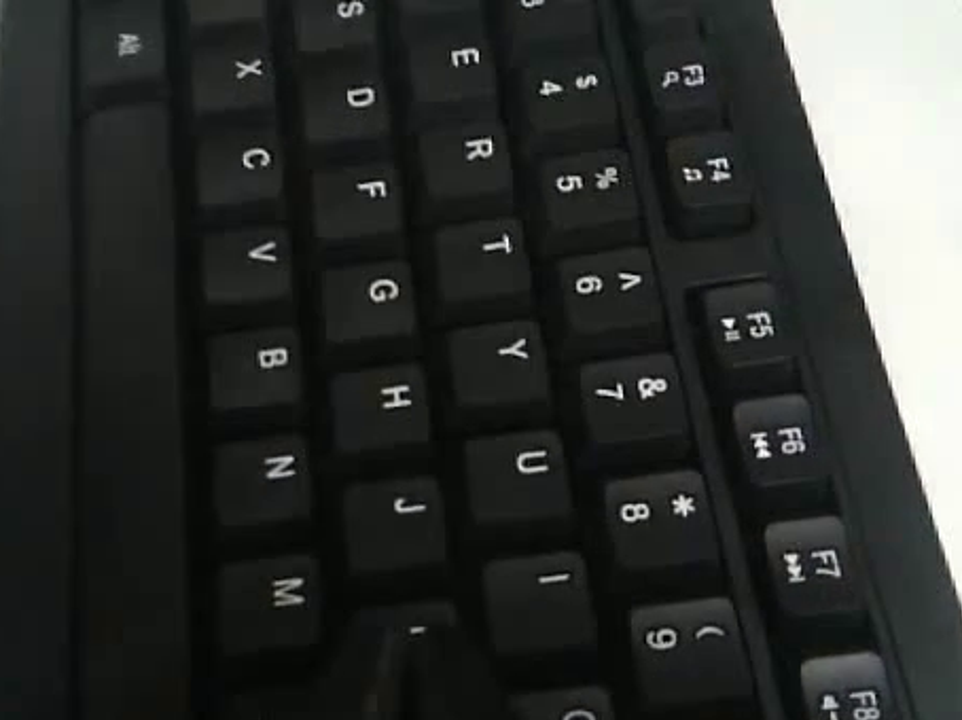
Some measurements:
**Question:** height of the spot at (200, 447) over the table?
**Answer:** 1.6 cm

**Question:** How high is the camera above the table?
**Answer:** 16.3 cm

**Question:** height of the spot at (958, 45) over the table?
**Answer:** 0.0 cm

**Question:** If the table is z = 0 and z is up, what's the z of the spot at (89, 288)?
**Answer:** 1.6 cm

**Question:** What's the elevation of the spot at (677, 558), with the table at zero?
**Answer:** 1.8 cm

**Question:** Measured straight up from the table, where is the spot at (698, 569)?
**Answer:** 1.8 cm

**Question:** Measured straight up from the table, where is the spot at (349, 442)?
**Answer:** 1.7 cm

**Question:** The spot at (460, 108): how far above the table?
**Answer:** 1.6 cm

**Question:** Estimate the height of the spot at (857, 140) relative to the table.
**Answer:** 0.0 cm

